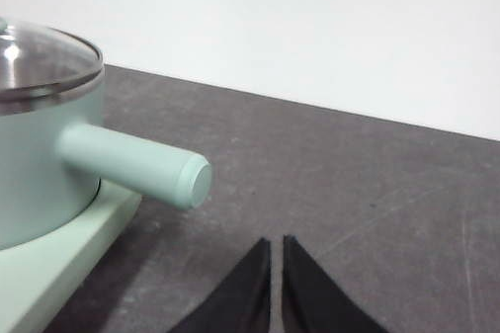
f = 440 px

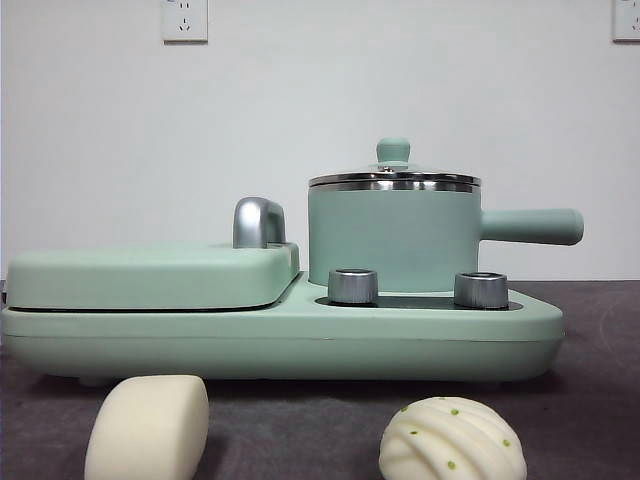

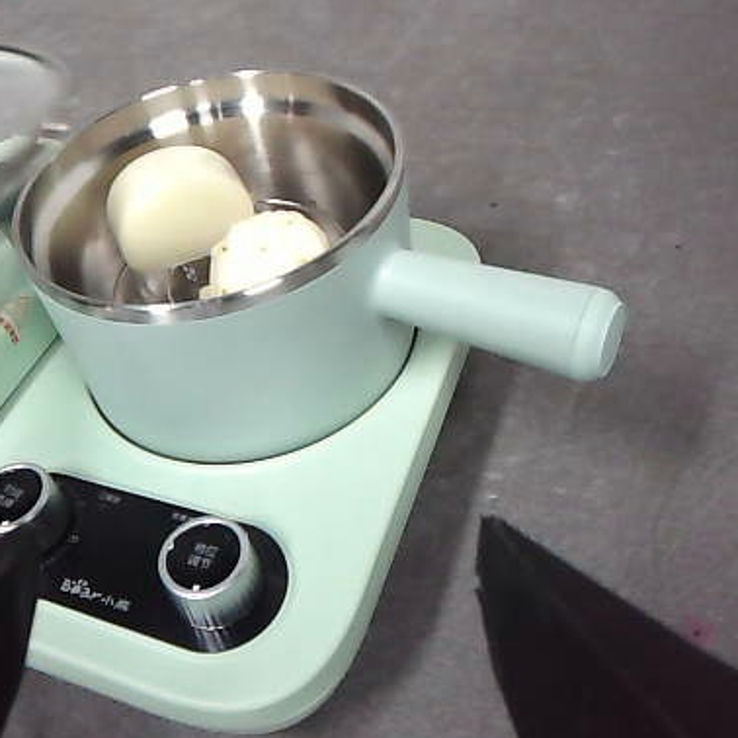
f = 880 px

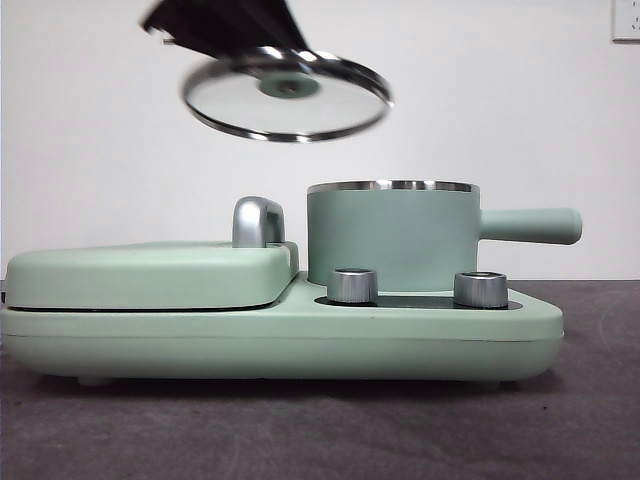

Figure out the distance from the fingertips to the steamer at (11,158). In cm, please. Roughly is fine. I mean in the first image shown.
17 cm.
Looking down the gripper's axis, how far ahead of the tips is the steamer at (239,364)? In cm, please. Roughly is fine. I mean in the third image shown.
18 cm.
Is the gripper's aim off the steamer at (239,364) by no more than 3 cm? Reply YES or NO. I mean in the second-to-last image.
NO.
